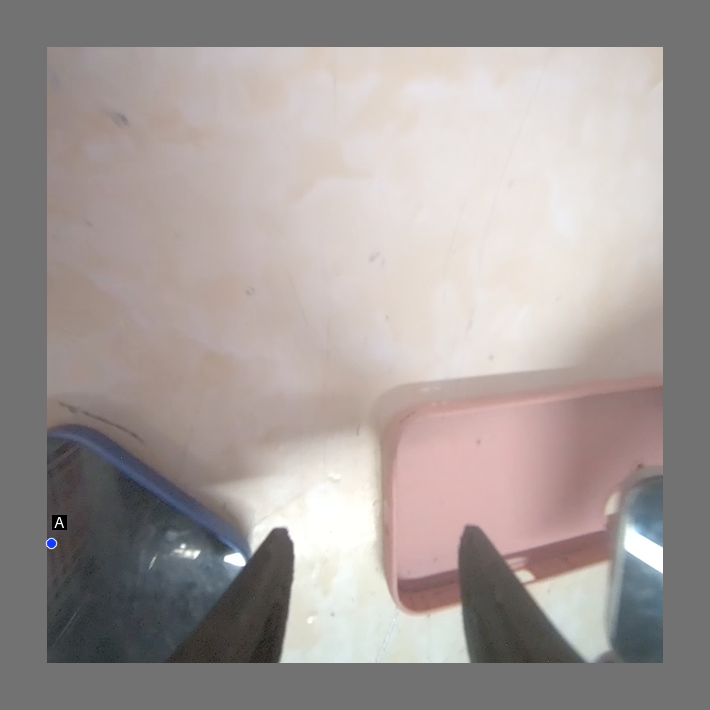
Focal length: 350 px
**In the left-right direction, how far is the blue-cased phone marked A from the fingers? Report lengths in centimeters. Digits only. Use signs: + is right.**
-8.5

